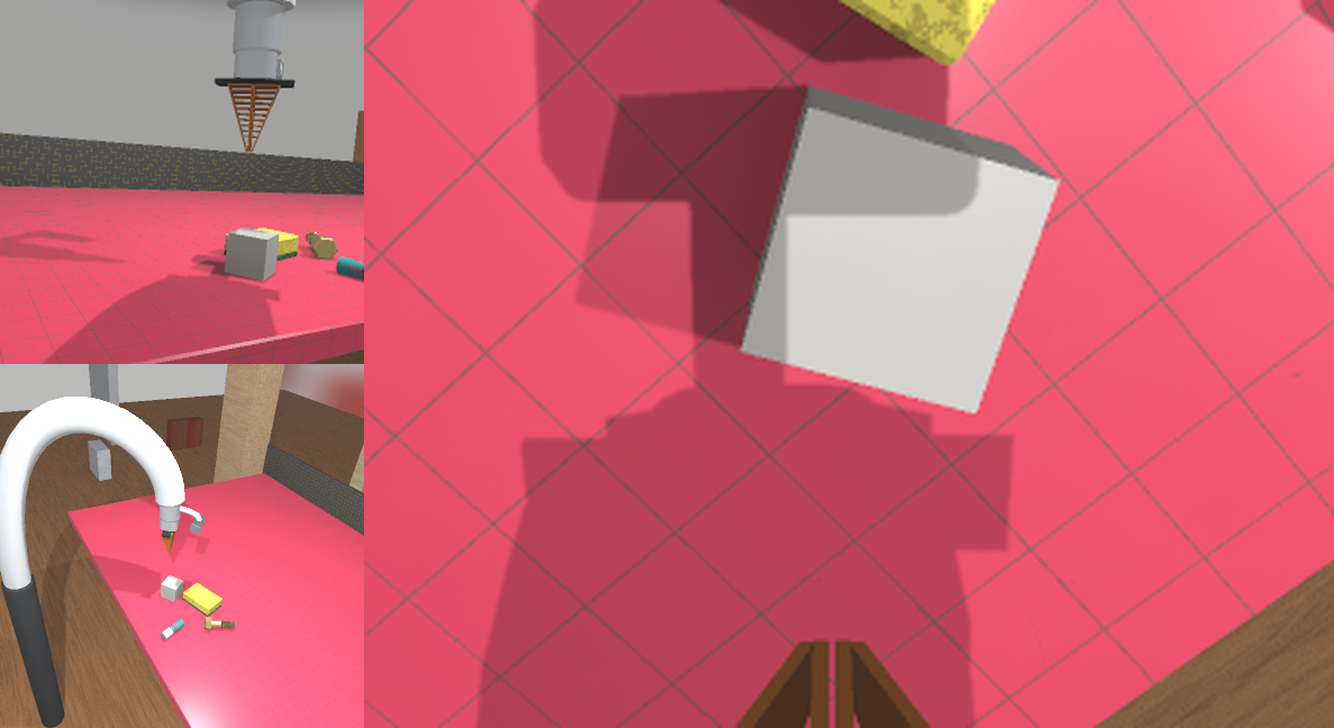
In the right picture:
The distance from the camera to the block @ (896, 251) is 7.5 in.
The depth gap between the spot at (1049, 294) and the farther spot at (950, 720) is 1.6 in.
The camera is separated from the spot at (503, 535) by 10.3 in.
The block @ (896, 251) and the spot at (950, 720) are 6.0 in apart.
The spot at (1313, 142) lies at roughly 9.3 in from the camera.
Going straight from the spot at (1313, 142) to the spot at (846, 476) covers 5.3 in.
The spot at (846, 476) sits 10.2 in from the camera.
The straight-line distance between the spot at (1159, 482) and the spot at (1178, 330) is 1.6 in.
